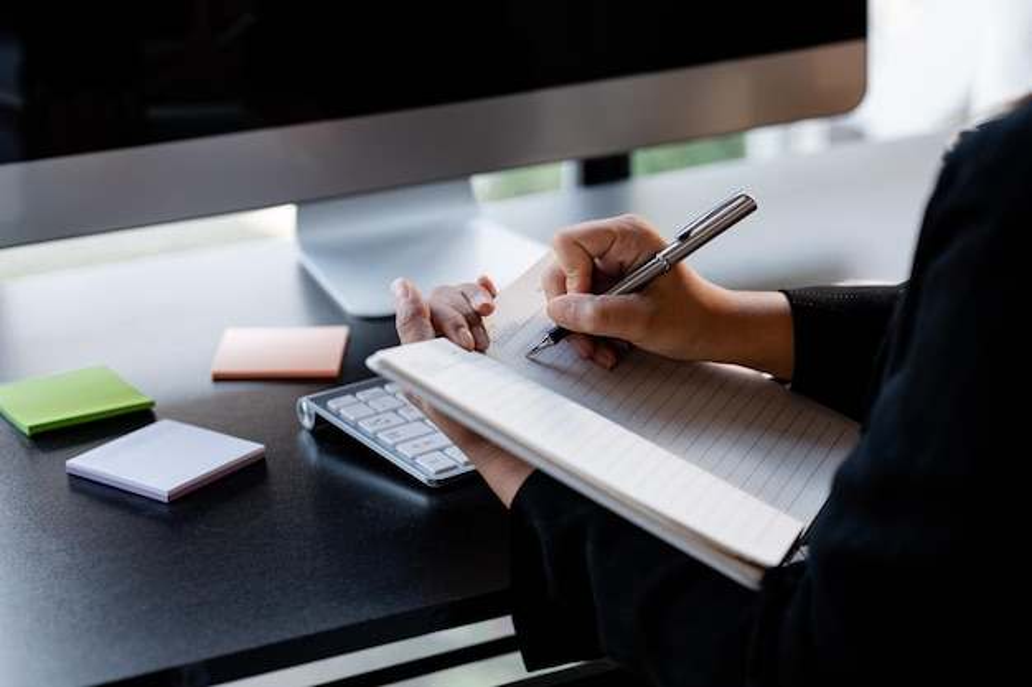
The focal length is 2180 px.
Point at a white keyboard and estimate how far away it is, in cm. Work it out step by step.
Pixel: (388, 429)
Endpoints: (304, 396), (473, 472)
Size in the image = sqrt((473 - 304)**2 + (472 - 396)**2) = 185 px
Actual size ~ 9.5 cm
Distance from the camera = focal length * actual size / size in the image = 2180 * 9.5 / 185 = 111.9 cm
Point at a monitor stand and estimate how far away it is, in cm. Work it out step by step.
Pixel: (406, 243)
Endpoints: (300, 249), (541, 243)
Size in the image = sqrt((541 - 300)**2 + (249 - 243)**2) = 241 px
Actual size ~ 15.6 cm
Distance from the camera = focal length * actual size / size in the image = 2180 * 15.6 / 241 = 141.1 cm
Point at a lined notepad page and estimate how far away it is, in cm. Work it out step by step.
Pixel: (592, 450)
Endpoints: (381, 351), (787, 549)
Size in the image = sqrt((787 - 381)**2 + (549 - 351)**2) = 452 px
Actual size ~ 19.5 cm
Distance from the camera = focal length * actual size / size in the image = 2180 * 19.5 / 452 = 94.0 cm
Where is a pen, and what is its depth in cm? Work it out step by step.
Pixel: (670, 254)
Endpoints: (528, 356), (750, 196)
Size in the image = sqrt((750 - 528)**2 + (356 - 196)**2) = 274 px
Actual size ~ 13.6 cm
Distance from the camera = focal length * actual size / size in the image = 2180 * 13.6 / 274 = 108.2 cm
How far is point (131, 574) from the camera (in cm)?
100.0
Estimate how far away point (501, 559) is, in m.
1.002
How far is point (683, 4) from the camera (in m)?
1.406
